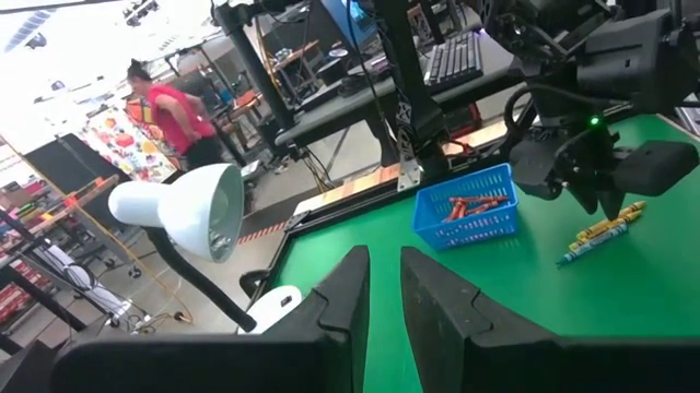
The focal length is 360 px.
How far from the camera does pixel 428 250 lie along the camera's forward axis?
562 mm

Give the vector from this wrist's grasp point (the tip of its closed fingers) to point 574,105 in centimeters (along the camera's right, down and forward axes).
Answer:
(21.1, -11.4, 24.2)

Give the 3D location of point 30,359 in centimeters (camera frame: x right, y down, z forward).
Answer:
(-186.2, 92.2, 202.6)

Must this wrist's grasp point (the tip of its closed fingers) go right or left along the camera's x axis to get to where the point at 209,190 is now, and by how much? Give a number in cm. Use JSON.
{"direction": "left", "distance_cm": 17.6}

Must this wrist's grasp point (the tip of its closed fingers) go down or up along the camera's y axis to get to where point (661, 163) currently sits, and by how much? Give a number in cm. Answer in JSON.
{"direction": "up", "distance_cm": 5.2}

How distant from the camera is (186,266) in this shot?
51.3 centimetres

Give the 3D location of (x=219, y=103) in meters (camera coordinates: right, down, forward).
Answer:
(-1.712, -1.240, 4.516)

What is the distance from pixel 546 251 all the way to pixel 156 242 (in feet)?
1.679

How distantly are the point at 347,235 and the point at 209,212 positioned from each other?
363 millimetres

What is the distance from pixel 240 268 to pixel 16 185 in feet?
9.855

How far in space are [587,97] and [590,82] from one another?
0.084ft

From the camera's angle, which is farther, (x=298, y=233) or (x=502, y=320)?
(x=298, y=233)

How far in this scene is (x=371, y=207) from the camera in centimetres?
75.8

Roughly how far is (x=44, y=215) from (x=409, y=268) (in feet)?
15.166

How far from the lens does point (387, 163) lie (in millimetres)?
2997

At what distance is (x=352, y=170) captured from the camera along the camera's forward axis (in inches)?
129.20

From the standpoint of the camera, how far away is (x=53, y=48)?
4316 millimetres

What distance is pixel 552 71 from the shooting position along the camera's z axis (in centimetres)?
34.2

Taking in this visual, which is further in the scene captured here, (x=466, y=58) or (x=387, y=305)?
(x=466, y=58)

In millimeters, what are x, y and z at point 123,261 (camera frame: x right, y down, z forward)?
(-2824, 756, 4312)

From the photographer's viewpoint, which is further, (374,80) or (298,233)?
(374,80)

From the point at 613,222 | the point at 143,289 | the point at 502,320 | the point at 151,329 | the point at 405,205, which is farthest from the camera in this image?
the point at 143,289

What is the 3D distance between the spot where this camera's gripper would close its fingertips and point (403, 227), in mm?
544

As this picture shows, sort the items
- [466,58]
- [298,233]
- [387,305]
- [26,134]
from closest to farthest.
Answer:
[387,305]
[298,233]
[466,58]
[26,134]

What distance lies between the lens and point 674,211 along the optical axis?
40.0 cm

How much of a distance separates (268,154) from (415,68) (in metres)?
4.549

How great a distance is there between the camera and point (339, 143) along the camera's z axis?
401.0 centimetres
